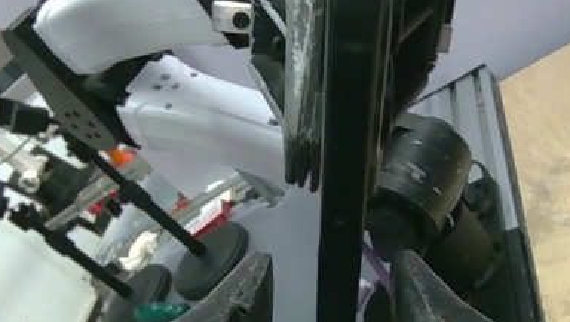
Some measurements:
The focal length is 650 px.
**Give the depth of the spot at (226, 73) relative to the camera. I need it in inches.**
30.7 in.

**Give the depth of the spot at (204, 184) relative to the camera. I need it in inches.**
40.3 in.

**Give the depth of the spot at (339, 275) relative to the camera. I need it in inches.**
4.6 in.

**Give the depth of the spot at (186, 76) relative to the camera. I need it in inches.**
19.9 in.

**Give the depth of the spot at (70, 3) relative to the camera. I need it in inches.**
17.6 in.

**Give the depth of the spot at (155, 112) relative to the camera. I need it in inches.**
19.5 in.

